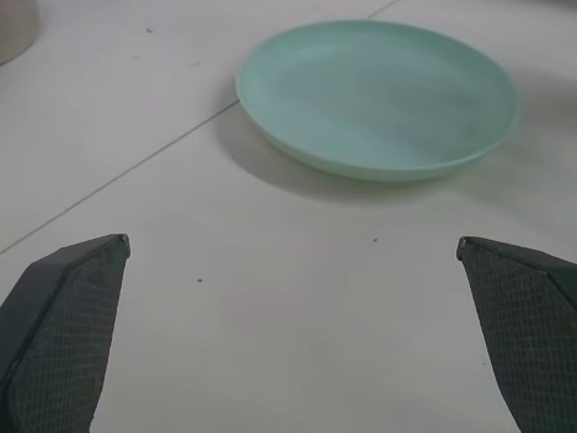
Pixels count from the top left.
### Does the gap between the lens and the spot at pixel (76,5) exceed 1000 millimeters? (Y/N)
N

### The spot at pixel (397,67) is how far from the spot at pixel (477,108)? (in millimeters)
76 millimeters

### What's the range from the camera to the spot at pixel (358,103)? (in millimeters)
351 millimeters

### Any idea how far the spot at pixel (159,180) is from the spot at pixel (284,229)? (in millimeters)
87 millimeters

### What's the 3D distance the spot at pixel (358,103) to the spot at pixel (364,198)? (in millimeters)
96 millimeters

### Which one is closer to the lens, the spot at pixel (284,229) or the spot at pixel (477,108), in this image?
the spot at pixel (284,229)

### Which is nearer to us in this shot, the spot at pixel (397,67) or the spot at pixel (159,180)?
the spot at pixel (159,180)

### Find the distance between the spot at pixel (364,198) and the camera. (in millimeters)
286 millimeters

